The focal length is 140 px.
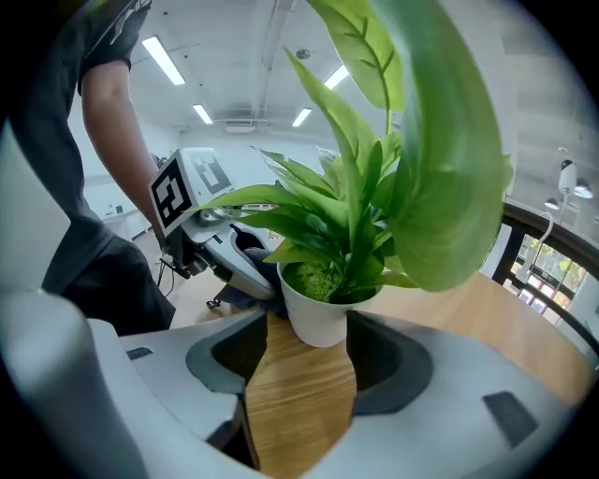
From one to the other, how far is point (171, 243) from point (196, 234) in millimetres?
38

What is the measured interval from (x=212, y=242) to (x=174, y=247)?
0.160 feet

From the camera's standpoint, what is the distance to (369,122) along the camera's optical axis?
3636 mm

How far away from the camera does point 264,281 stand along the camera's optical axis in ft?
0.52

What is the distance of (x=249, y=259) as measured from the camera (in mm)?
163

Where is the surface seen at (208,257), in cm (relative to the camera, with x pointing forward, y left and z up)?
(14.3, 10.9, -1.9)

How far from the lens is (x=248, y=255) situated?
0.17m

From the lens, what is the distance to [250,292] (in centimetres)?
15.6

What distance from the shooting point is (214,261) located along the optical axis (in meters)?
0.14

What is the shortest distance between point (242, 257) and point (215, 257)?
1.23 inches

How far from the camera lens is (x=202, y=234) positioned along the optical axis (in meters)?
0.13

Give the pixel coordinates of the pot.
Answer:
(317, 313)

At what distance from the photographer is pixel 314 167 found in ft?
16.26

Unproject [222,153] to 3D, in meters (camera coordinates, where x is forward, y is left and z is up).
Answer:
(3.877, 2.694, 2.904)
